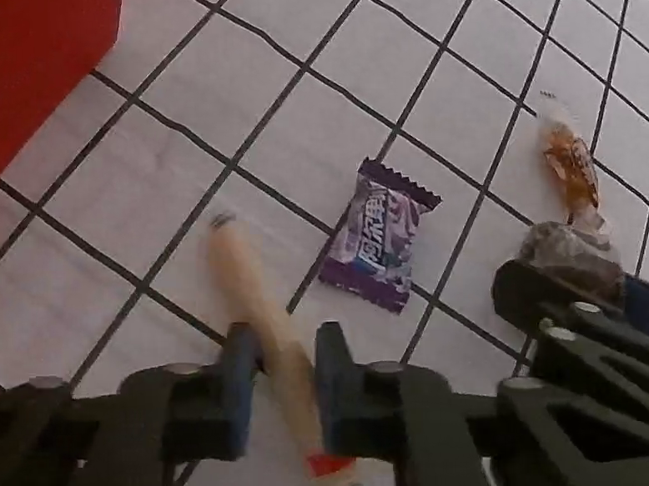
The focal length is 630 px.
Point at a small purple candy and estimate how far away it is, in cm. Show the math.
Pixel: (365, 260)
Edges: (359, 295), (405, 177)
Span in pixels = √((405 − 359)² + (295 − 177)²) = 127 px
Actual span ≈ 3.9 cm
Depth = focal length × actual span / span in pixels = 630 × 3.9 / 127 = 19.3 cm
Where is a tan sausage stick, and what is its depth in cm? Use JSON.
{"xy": [236, 264], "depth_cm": 17.4}
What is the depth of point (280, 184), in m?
0.193
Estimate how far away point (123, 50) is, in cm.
19.7
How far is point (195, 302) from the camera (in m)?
0.172
